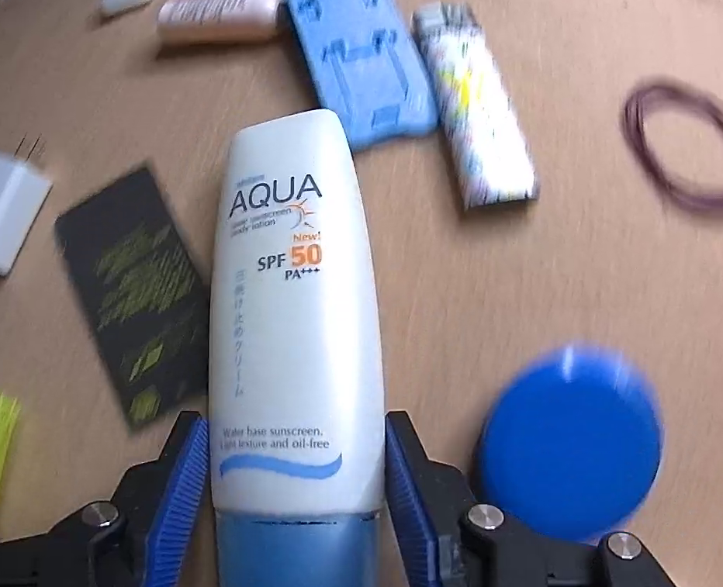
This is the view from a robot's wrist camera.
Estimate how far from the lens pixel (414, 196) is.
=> 14.5 centimetres
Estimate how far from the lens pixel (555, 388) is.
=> 11.1 centimetres
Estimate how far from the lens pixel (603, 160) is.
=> 13.6 centimetres
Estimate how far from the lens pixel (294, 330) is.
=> 11.0 centimetres
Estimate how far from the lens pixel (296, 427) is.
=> 10.2 centimetres
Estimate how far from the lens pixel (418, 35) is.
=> 15.2 centimetres
